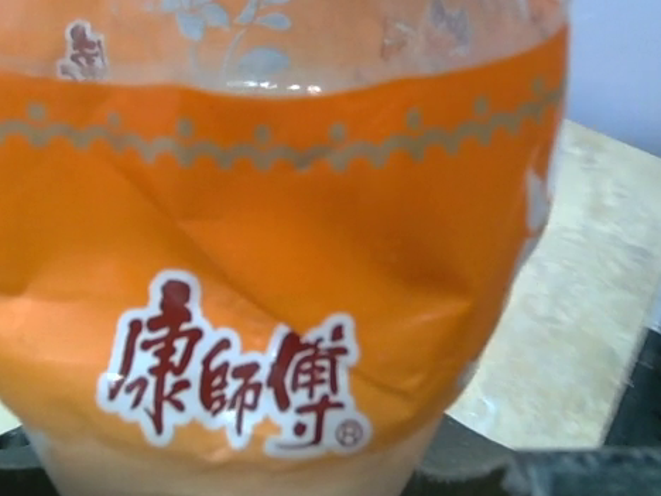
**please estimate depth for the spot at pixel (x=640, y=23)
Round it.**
Roughly 57cm from the viewpoint.

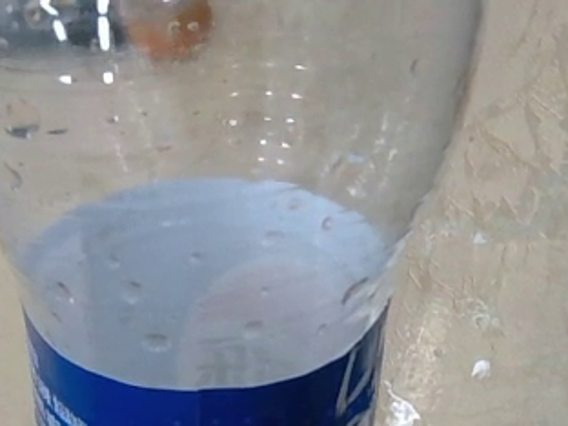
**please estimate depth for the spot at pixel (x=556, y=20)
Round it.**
Roughly 47cm from the viewpoint.

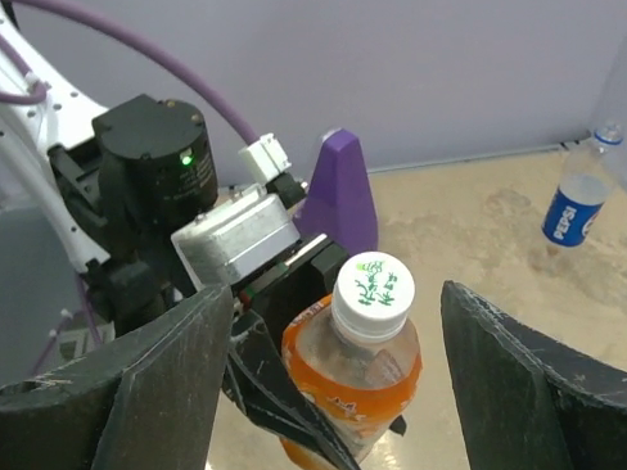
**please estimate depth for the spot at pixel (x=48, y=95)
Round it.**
Roughly 38cm from the viewpoint.

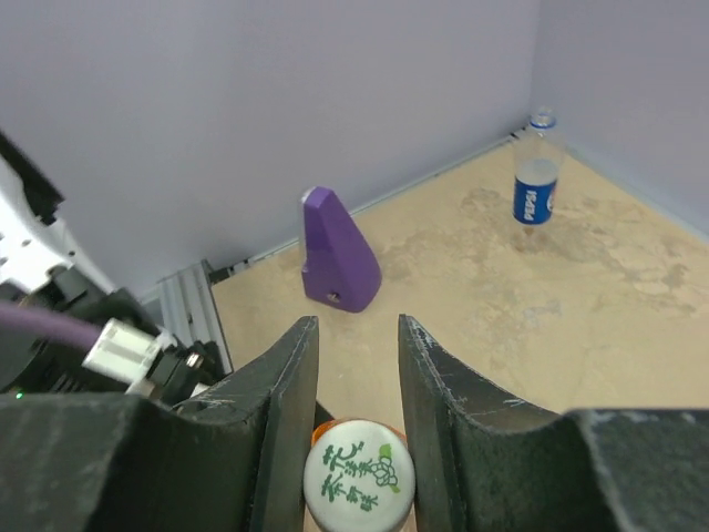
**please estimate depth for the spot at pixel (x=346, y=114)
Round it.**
Roughly 75cm from the viewpoint.

